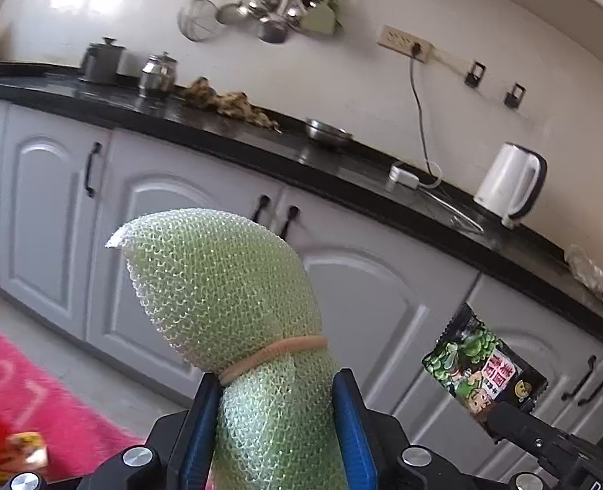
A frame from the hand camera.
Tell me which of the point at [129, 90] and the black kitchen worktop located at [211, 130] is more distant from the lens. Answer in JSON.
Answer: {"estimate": "point at [129, 90]"}
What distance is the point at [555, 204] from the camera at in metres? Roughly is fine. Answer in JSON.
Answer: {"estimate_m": 1.08}
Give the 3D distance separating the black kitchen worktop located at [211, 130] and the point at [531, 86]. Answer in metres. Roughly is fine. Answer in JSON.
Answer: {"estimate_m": 1.02}
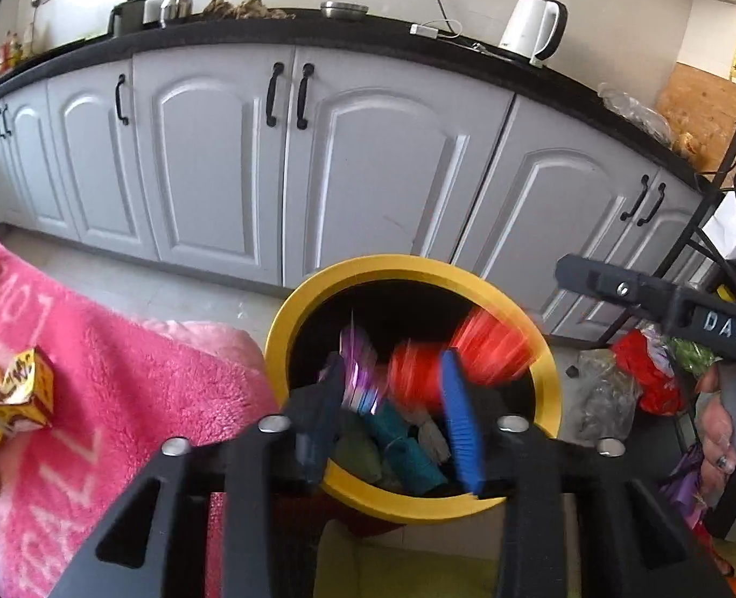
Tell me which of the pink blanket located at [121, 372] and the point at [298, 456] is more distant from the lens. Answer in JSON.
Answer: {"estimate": "pink blanket located at [121, 372]"}
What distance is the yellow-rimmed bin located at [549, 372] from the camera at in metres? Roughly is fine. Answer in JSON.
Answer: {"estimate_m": 0.28}
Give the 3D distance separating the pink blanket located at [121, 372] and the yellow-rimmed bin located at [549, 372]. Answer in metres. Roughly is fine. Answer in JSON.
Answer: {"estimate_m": 0.35}
